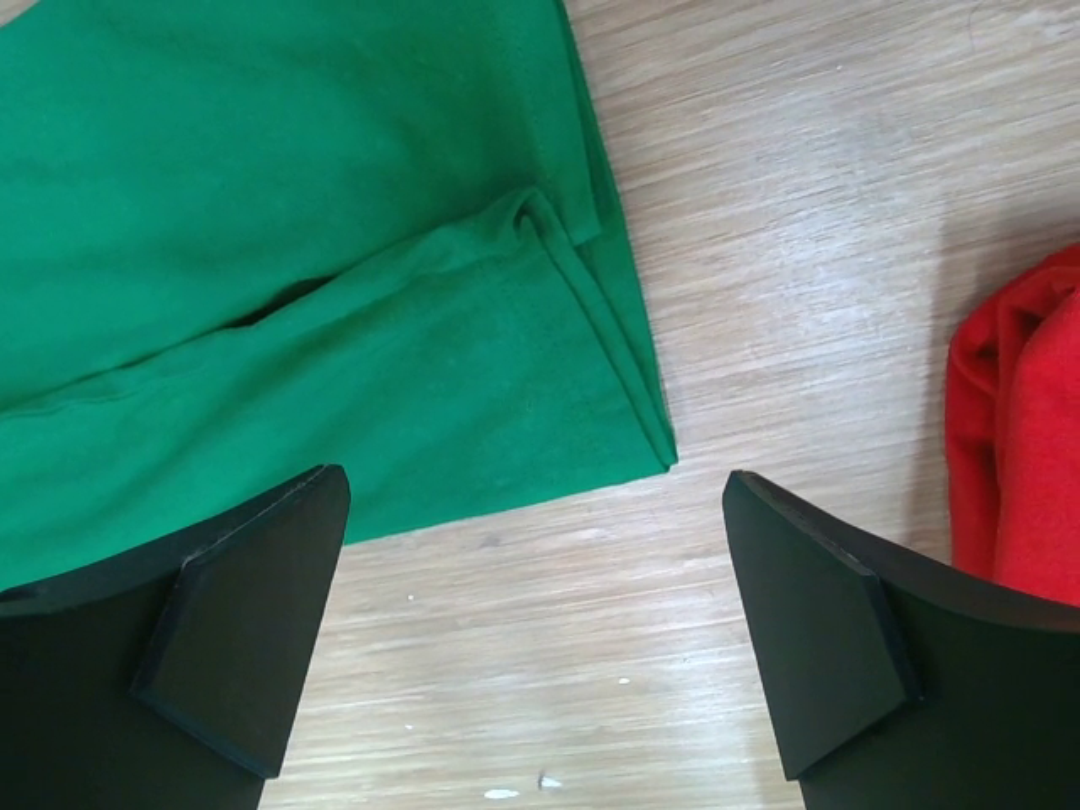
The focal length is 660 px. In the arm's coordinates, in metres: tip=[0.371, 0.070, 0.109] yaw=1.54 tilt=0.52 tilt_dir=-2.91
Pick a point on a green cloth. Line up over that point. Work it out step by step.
Green cloth: pixel (313, 232)
Spot straight below the gripper: (571, 363)
Gap right in the image ~ -0.088 m
Gap up in the image ~ 0.043 m
Image right, in the arm's axes = (cos(yaw), sin(yaw)) = (cos(1.54), sin(1.54)) = (0.031, 1.000)
Image up, in the arm's axes = (-sin(yaw), cos(yaw)) = (-1.000, 0.031)
Move = gap right * image right + gap up * image up = -0.088 * (0.031, 1.000) + 0.043 * (-1.000, 0.031) = (-0.046, -0.087) m
Target = tip + move = (0.371, 0.070) + (-0.046, -0.087) = (0.325, -0.017) m
Distance to move = sqrt((-0.046)**2 + (-0.087)**2) = 0.098 m
Lined up before moving (within 0.02 m)? 0.098 >= 0.02, so no
